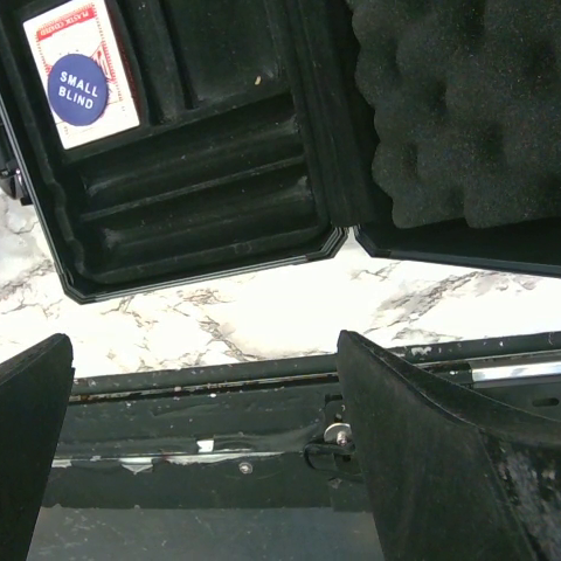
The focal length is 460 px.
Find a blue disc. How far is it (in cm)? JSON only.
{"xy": [76, 81], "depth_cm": 32.1}
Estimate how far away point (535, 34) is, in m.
0.167
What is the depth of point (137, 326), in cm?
40.6
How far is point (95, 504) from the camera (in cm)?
48.8
